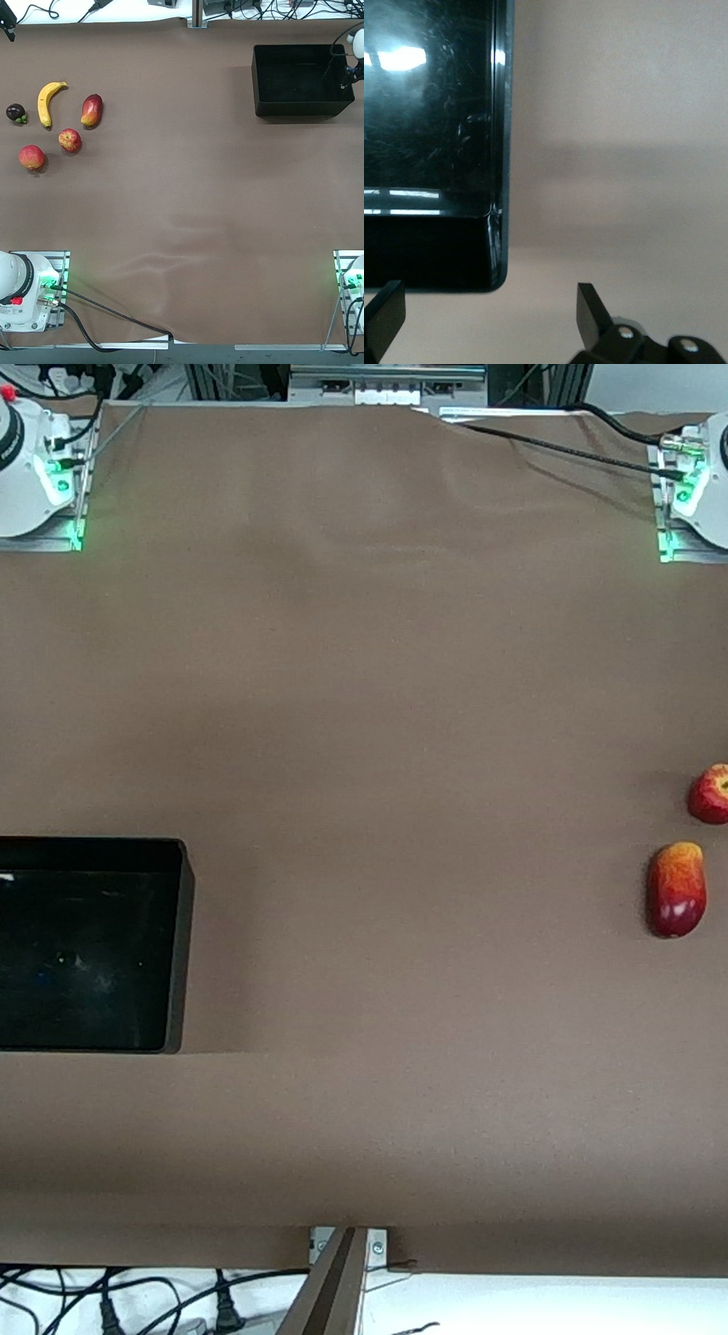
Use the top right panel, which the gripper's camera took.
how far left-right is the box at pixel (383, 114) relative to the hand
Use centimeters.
9.5 cm left
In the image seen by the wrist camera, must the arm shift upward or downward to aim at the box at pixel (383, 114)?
Up
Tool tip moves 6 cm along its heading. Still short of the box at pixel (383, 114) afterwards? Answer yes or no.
Yes
